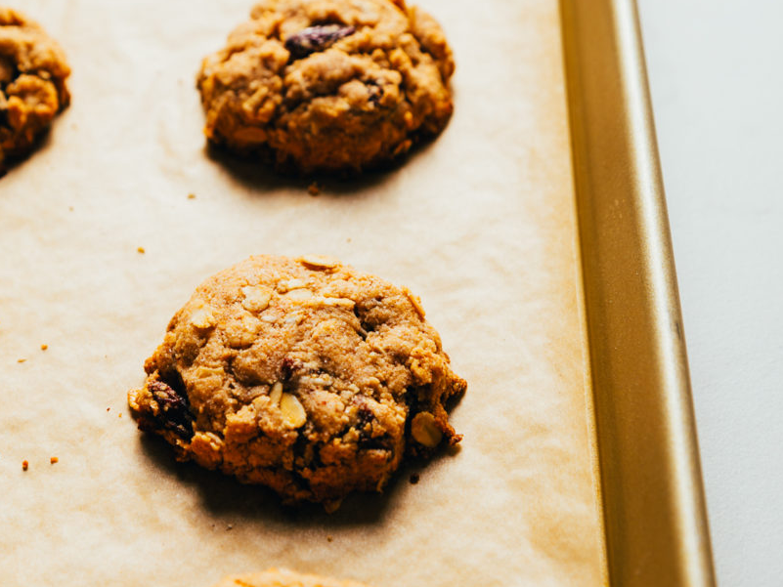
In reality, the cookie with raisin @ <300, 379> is 6.3 centimeters wide.
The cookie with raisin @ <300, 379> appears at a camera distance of 31.3 centimeters.
